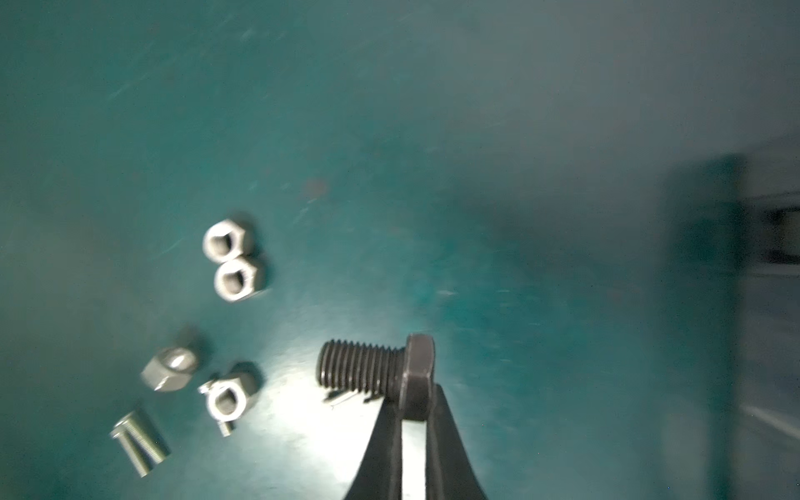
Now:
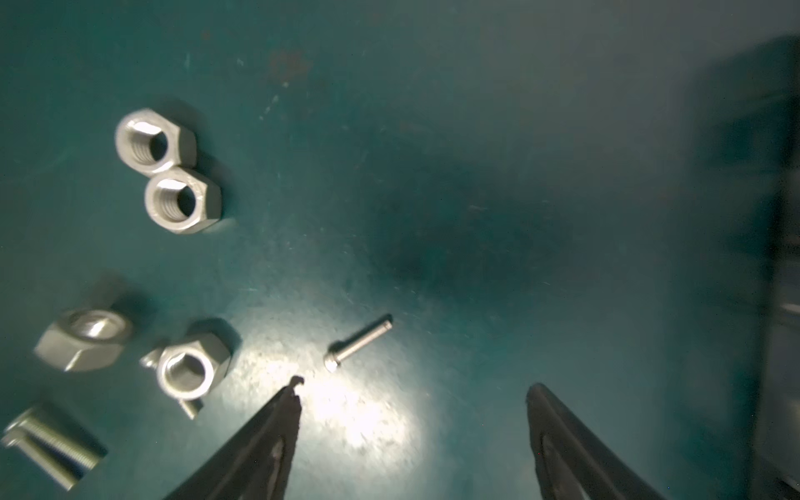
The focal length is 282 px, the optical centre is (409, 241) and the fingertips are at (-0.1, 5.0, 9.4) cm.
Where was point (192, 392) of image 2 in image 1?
[229, 415]
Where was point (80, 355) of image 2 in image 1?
[166, 380]
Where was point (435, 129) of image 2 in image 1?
[414, 233]
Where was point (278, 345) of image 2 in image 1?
[290, 387]
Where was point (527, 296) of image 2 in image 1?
[488, 370]
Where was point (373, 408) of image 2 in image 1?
[352, 447]
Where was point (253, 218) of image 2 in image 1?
[283, 290]
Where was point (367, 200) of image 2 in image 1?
[361, 283]
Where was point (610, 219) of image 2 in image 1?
[565, 309]
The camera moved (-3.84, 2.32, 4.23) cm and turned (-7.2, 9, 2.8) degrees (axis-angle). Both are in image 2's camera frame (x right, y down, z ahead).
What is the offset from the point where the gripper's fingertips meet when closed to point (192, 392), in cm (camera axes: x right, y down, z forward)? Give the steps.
Same point in image 1: (229, 415)
Lens distortion: small
Without the rotation = (229, 415) rotated by (7.2, -9, -2.8) degrees = (185, 396)
Disparity in x = 185 - 192 = -7 px, too small to triangulate
Estimated depth: about 12.6 cm
Right of the camera: about -9.7 cm
Down from the camera: about 6.3 cm
Offset = (right, down, depth) - fingertips = (-9.7, 6.3, 12.6) - (-0.1, 5.0, 9.4) = (-9.6, 1.3, 3.2) cm
Between the fingers? no
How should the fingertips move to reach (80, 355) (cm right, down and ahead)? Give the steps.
Same point in image 1: (166, 380)
Lens distortion: small, but non-square pixels can throw off triangulation
Estimated depth: about 11.2 cm
Right of the camera: about -13.1 cm
Down from the camera: about 4.2 cm
Offset = (right, down, depth) - fingertips = (-13.1, 4.2, 11.2) - (-0.1, 5.0, 9.4) = (-13.0, -0.8, 1.8) cm
Between the fingers? no
